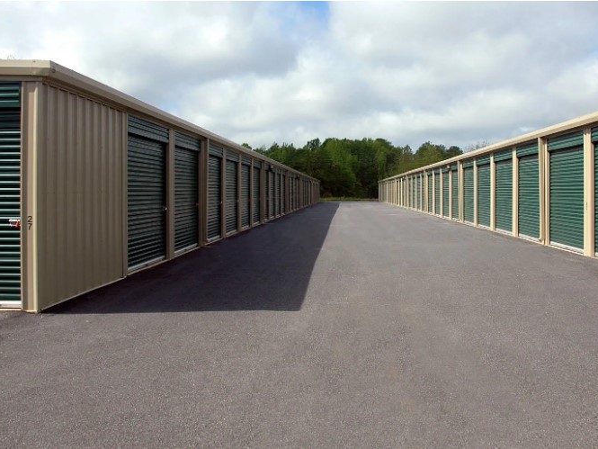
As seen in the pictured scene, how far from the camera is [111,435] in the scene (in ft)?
10.7

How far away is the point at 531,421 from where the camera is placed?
316 centimetres

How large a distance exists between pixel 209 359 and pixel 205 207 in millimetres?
9800

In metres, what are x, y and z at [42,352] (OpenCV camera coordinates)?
(-2.58, 1.30, 4.99)

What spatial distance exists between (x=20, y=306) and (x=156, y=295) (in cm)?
176

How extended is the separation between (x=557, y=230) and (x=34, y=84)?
12.6 meters

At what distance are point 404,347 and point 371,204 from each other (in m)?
48.5

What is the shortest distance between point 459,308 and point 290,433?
381 centimetres

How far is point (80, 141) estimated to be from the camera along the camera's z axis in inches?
292

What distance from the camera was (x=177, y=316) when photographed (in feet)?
20.3

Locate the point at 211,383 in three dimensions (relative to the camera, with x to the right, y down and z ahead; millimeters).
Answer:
(-727, 1345, 4022)

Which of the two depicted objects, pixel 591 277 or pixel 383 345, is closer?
pixel 383 345

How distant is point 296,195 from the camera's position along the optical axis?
38.4m

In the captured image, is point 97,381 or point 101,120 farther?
point 101,120

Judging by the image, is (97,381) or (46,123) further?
(46,123)

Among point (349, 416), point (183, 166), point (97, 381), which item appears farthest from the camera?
point (183, 166)

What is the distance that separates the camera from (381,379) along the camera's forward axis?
3.98 m

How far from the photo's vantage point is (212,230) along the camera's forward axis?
15225 millimetres

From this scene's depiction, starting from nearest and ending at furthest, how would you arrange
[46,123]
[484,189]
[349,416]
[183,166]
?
[349,416] < [46,123] < [183,166] < [484,189]

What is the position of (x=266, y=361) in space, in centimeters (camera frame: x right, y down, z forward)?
(-30, 130, 449)

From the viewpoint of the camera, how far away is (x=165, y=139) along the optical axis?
434 inches

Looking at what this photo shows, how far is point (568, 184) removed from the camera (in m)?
12.0

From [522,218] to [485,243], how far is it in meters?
2.63
